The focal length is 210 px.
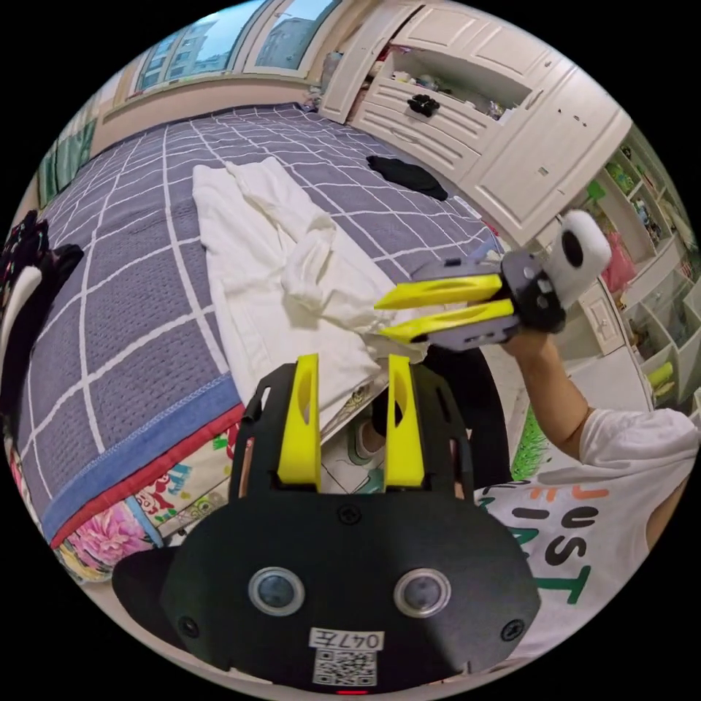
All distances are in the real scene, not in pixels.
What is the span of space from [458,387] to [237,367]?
373 millimetres

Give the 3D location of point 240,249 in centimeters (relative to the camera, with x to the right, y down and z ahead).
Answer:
(-19.7, -18.7, 30.2)

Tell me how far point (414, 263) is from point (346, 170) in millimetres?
586

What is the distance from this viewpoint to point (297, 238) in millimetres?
369

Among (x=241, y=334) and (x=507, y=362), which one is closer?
(x=241, y=334)

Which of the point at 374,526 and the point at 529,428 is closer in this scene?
the point at 374,526

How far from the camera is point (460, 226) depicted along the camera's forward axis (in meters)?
0.788

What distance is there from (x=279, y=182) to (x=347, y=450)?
0.994 m

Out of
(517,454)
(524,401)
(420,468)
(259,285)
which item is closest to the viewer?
(420,468)

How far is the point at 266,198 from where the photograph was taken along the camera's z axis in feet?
1.274

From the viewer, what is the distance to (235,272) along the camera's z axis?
0.281m

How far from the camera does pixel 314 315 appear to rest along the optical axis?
0.283 meters

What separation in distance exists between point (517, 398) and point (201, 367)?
1.979m

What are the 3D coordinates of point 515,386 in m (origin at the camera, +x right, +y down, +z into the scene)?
(1.409, 0.264, 1.427)

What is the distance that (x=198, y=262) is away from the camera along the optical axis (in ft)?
0.905

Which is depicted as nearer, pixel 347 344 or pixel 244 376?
pixel 244 376

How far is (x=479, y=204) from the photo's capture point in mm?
930

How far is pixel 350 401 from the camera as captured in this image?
0.306 metres

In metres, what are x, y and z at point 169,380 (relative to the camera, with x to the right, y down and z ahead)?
(-0.227, 0.031, 0.194)

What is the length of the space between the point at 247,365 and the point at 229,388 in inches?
1.39

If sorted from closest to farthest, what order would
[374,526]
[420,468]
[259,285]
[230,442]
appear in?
[374,526]
[420,468]
[230,442]
[259,285]

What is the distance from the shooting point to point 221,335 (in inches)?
9.24

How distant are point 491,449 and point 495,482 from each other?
71mm
